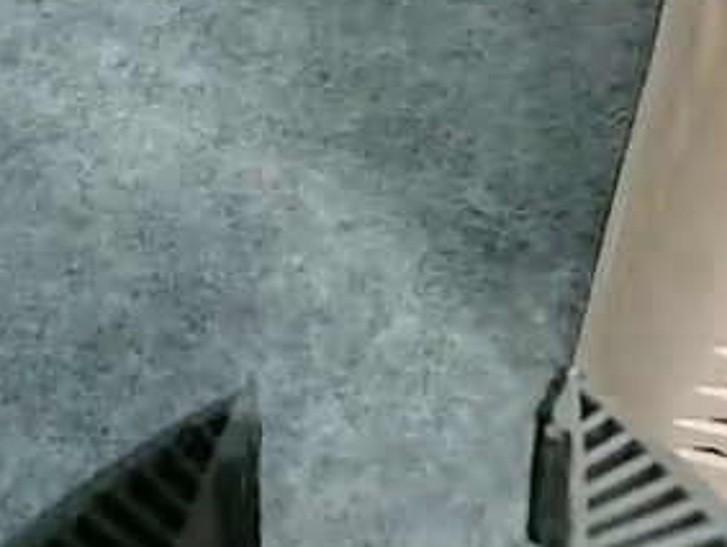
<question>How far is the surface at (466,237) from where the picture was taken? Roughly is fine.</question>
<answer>Around 24 centimetres.</answer>
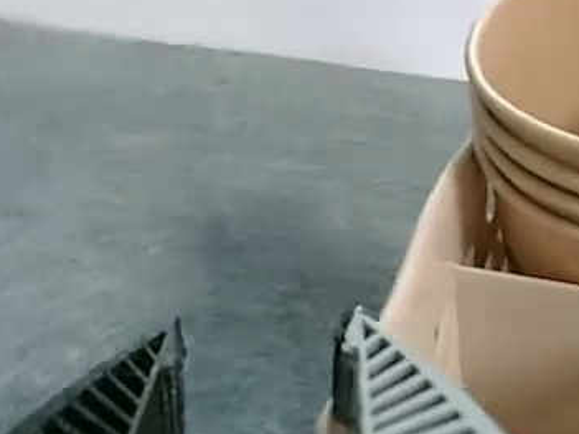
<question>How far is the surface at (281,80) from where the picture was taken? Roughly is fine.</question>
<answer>Around 51 centimetres.</answer>
